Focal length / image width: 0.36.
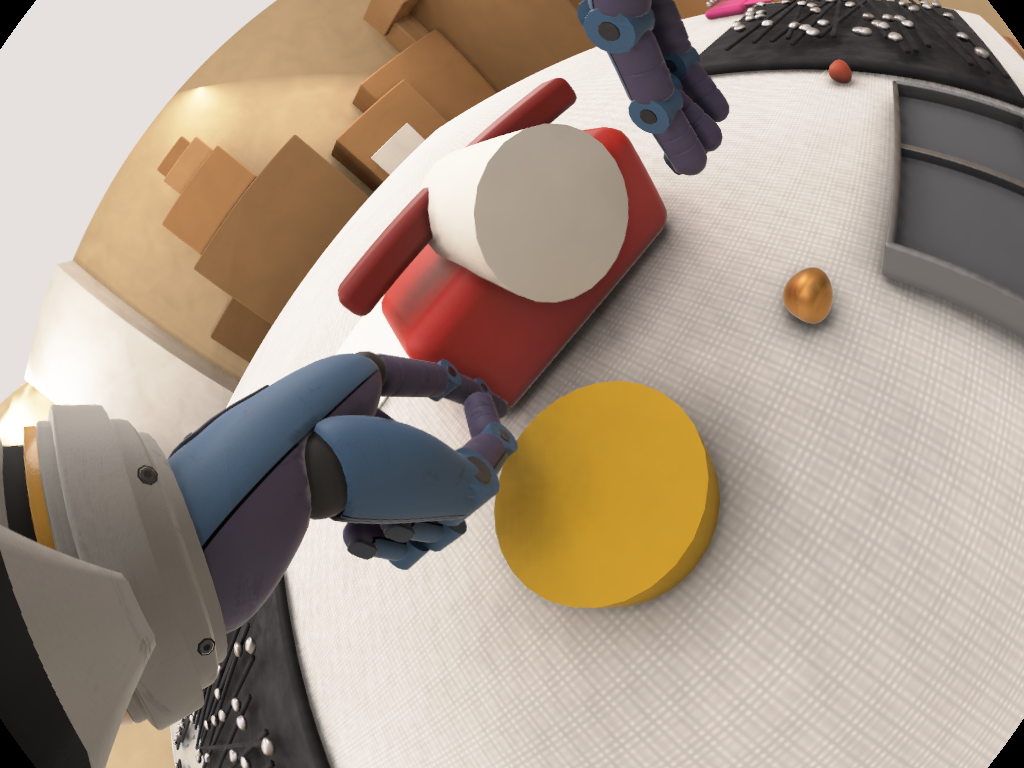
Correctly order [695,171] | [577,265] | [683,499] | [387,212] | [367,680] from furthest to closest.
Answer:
[387,212], [367,680], [577,265], [683,499], [695,171]

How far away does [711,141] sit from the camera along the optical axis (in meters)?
0.099

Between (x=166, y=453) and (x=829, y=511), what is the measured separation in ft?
15.087

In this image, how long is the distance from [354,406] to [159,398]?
416.7cm

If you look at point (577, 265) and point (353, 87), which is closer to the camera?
point (577, 265)

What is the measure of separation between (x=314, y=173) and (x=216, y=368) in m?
2.230

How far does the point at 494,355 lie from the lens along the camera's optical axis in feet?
0.764

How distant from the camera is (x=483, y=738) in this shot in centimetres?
14.6

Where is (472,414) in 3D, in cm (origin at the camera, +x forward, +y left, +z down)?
(17.2, 1.9, 1.4)

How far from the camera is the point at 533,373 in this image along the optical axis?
10.05 inches

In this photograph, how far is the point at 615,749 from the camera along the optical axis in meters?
0.109

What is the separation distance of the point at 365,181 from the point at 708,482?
3884mm

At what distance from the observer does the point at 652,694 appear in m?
0.119

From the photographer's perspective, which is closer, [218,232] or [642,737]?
[642,737]

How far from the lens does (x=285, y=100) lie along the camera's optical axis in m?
2.350

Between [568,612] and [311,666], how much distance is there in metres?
0.309

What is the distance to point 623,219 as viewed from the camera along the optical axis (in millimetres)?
180

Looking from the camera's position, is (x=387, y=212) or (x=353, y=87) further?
(x=353, y=87)

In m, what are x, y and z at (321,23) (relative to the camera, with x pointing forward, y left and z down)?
(2.085, 1.943, -3.677)

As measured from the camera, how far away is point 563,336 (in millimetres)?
253

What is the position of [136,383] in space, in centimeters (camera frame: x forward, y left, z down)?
(225.9, 366.6, -0.5)

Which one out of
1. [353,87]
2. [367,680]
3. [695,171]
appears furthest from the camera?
[353,87]

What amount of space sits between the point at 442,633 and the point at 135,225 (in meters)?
4.366
